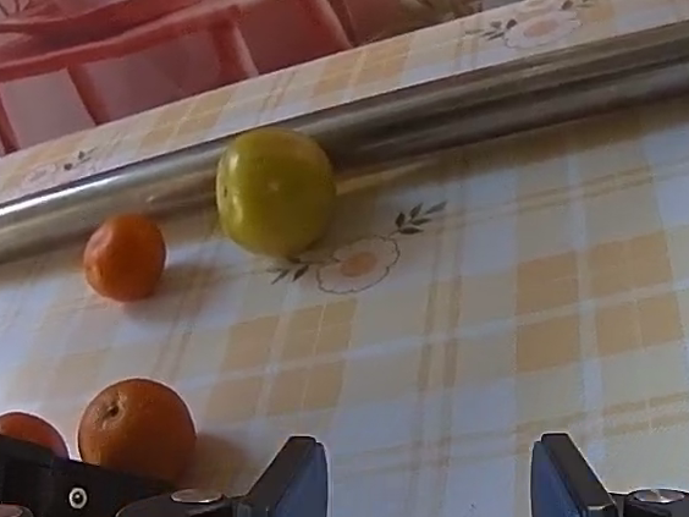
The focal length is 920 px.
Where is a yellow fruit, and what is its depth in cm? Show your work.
Location: (276, 177)
Opposite edges: (275, 128), (275, 257)
Size in the image = 257 - 128 = 129 px
Physical size: about 4.7 cm
Distance = focal length * physical size / size in the image = 920 * 4.7 / 129 = 33.5 cm
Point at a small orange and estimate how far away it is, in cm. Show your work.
Location: (127, 249)
Opposite edges: (117, 301), (131, 214)
Size in the image = sqrt((131 - 117)^2 + (301 - 214)^2) = 88 px
Physical size: about 3.5 cm
Distance = focal length * physical size / size in the image = 920 * 3.5 / 88 = 36.6 cm
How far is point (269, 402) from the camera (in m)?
0.286
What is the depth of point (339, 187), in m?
0.371
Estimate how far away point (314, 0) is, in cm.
78.9
